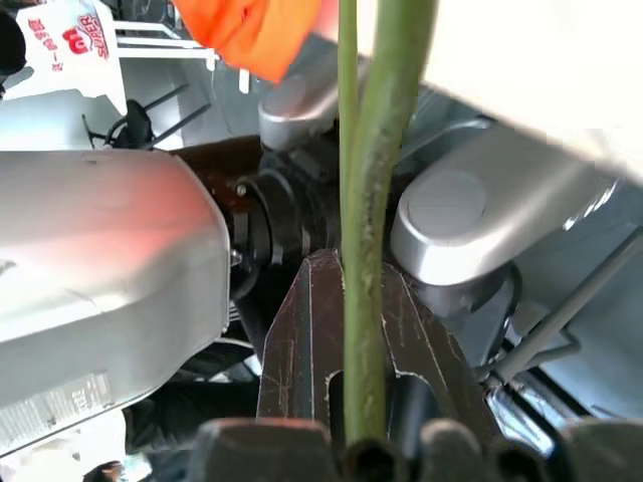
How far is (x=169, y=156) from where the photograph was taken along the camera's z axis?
0.283 metres

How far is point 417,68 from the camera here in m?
0.067

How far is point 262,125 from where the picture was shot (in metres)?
0.424

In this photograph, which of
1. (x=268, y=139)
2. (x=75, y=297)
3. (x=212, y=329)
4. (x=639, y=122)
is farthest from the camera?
(x=268, y=139)

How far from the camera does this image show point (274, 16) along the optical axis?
0.712ft

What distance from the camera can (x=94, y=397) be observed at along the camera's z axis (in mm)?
195

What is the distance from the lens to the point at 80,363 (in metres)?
0.183

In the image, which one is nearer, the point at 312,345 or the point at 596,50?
the point at 312,345

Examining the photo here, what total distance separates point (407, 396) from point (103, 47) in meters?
1.547

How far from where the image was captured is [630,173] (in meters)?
0.099

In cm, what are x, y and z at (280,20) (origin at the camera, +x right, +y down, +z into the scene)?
(-1.9, -12.1, 21.7)

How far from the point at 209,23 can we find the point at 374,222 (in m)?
0.227

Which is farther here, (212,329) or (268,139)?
(268,139)

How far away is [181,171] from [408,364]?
0.242 metres

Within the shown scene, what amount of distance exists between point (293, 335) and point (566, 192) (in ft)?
0.842

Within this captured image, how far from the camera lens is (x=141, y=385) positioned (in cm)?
20.7

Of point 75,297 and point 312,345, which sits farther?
point 75,297

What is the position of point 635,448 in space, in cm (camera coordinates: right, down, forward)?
(3.4, 2.2, 4.2)

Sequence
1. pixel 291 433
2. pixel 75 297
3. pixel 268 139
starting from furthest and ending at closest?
pixel 268 139, pixel 75 297, pixel 291 433

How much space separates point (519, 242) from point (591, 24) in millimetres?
173

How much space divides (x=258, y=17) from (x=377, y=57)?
18.3 centimetres

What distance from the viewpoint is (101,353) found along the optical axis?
0.613 feet

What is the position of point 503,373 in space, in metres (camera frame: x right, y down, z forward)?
(0.224, 0.160, 0.468)
